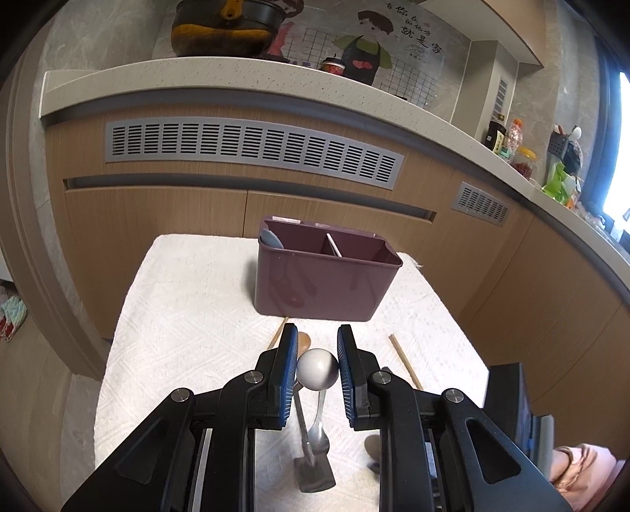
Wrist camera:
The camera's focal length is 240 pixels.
[request] Q: distance between the point at [264, 388] and the point at [322, 460]? I need it in centimeters. Round it.
[reply] 17 cm
[request] distance from camera to the point at [322, 460]? I need it in centimeters. Round it.
[reply] 17 cm
[request] Between the point at [259, 289] and the point at [463, 410], how far is it? I need it in centimeters. Round it.
[reply] 27 cm
